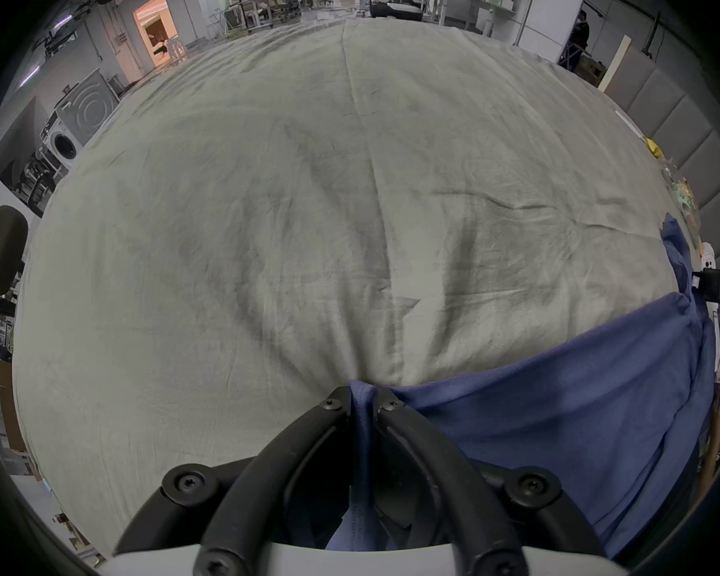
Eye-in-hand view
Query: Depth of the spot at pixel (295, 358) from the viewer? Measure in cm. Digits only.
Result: 9.8
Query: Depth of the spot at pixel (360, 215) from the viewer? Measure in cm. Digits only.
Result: 11.0
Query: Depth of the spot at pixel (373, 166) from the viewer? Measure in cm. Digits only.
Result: 12.1
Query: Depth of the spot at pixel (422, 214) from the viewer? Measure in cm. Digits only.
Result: 11.0
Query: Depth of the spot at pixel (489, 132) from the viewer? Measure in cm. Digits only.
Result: 13.7
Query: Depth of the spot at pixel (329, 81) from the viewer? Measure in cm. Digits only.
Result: 16.2
